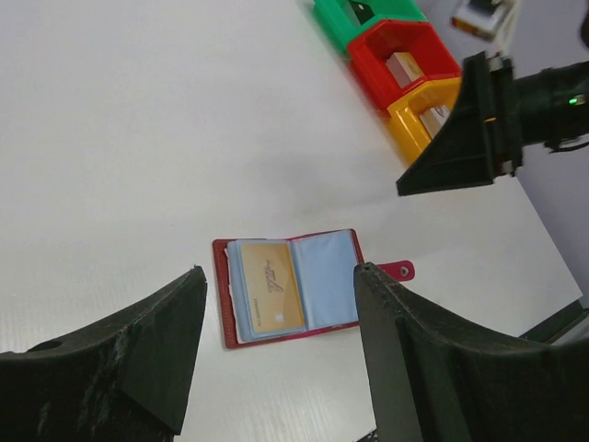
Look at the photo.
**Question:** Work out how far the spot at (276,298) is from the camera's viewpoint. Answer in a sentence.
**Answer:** Relative to the camera, the spot at (276,298) sits at a depth of 344 millimeters.

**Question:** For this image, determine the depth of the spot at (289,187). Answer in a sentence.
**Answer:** The spot at (289,187) appears at a camera distance of 426 millimeters.

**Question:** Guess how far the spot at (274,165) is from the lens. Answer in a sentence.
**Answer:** The estimated depth of the spot at (274,165) from the camera is 430 millimeters.

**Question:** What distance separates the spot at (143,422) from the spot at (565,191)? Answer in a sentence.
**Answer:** Taking depth into account, the spot at (143,422) and the spot at (565,191) are 824 millimeters apart.

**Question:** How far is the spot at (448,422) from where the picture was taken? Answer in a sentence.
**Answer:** The camera is separated from the spot at (448,422) by 64 millimeters.

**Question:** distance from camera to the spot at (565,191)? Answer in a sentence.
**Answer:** The spot at (565,191) lies at roughly 686 millimeters from the camera.

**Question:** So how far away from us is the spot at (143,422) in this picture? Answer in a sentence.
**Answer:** The camera is separated from the spot at (143,422) by 87 millimeters.

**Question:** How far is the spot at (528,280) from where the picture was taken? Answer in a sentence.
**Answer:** From the viewpoint of this photo, the spot at (528,280) is 594 millimeters away.

